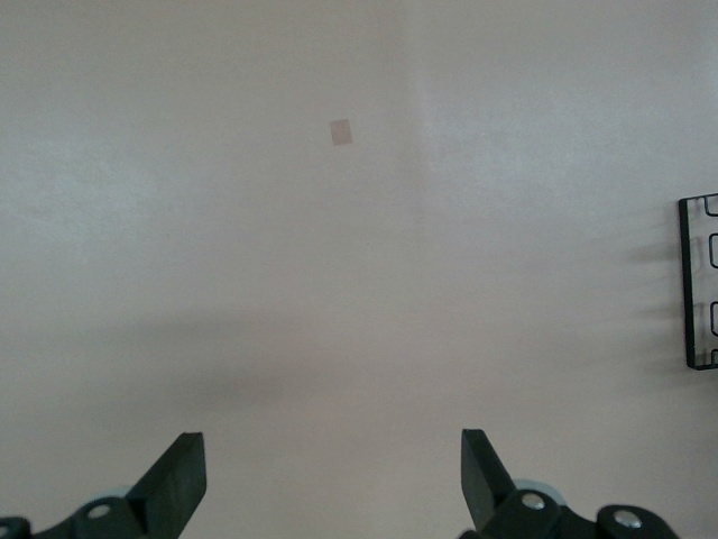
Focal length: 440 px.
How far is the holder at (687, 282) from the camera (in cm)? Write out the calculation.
Actual size ≈ 22.8 cm
Edge pixels: (697, 197), (697, 370)
Size in the image = 370 − 197 = 173 px
Depth = focal length × actual size ÷ size in the image = 440 × 22.8 ÷ 173 = 58.0 cm
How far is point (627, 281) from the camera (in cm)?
56.2
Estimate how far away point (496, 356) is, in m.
0.57
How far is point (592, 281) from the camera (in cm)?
56.2
